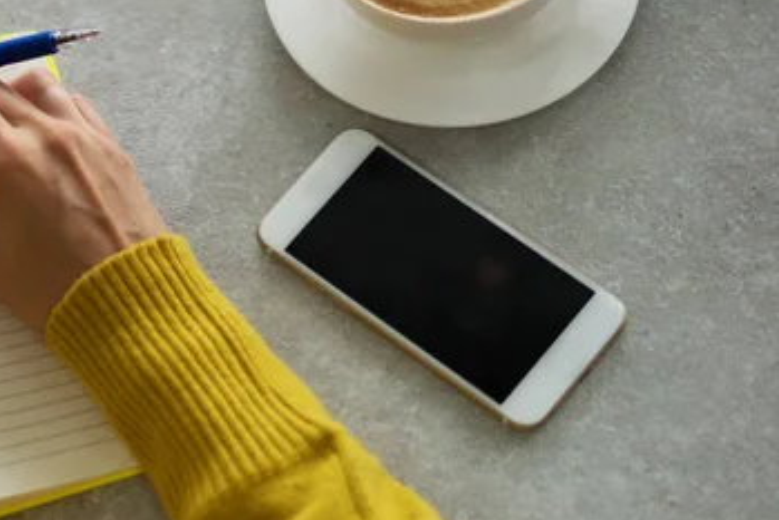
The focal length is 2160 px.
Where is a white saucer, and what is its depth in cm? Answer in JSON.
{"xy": [438, 65], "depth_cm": 87.3}
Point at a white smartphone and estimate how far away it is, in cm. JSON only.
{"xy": [443, 280], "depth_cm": 84.2}
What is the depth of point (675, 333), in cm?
83.6
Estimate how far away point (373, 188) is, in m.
0.86
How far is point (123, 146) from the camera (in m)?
0.89
